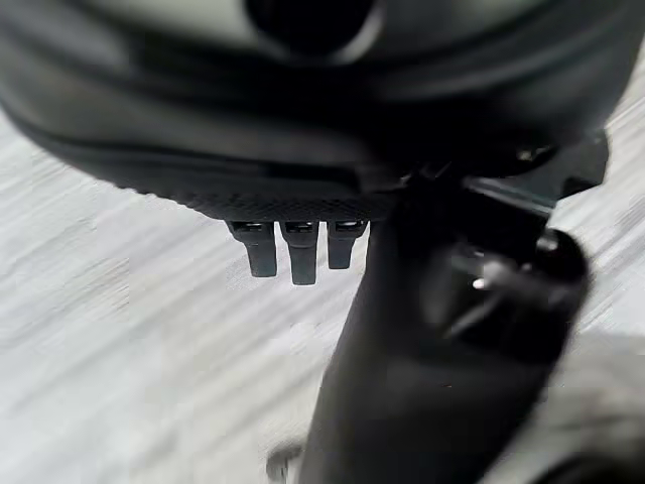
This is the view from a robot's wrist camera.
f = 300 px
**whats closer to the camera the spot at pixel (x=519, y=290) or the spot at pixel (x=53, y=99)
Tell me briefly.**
That's the spot at pixel (x=53, y=99).

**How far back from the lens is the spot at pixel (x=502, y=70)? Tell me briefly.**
About 4 centimetres.

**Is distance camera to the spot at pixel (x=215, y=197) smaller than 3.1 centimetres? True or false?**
false

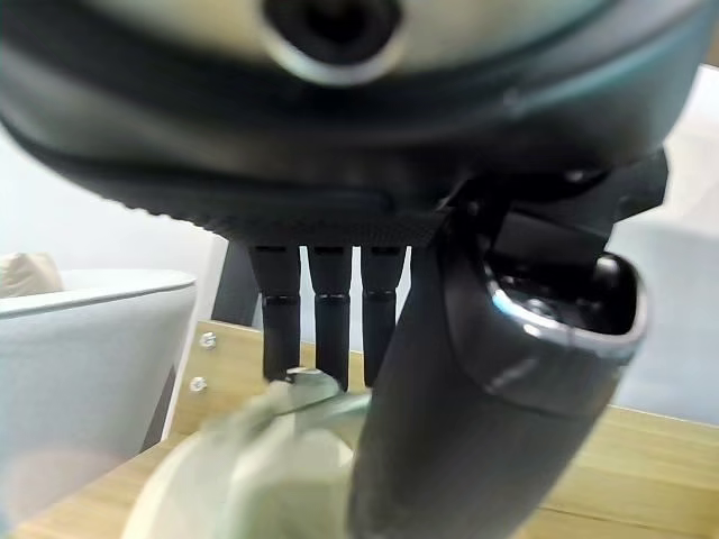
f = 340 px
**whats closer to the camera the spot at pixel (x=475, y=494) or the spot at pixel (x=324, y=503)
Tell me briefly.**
That's the spot at pixel (x=475, y=494).

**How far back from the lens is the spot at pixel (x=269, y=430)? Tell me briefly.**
About 11 centimetres.

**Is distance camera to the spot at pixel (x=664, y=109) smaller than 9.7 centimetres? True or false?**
true

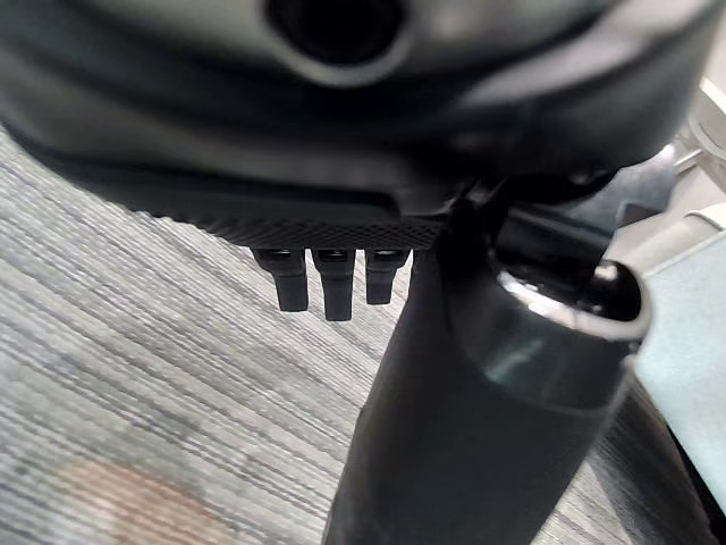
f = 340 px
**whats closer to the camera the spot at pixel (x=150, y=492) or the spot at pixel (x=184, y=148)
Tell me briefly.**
That's the spot at pixel (x=184, y=148).

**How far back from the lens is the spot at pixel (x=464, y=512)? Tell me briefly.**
About 6 centimetres.

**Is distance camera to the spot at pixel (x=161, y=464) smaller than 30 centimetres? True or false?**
true

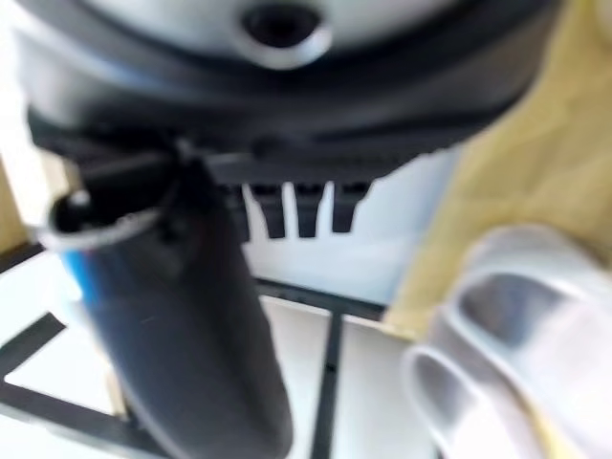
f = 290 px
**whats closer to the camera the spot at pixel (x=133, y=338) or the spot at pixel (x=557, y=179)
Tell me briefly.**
That's the spot at pixel (x=133, y=338).

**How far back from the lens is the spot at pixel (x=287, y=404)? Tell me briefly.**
About 9 centimetres.

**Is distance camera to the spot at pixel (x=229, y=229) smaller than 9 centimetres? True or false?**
true

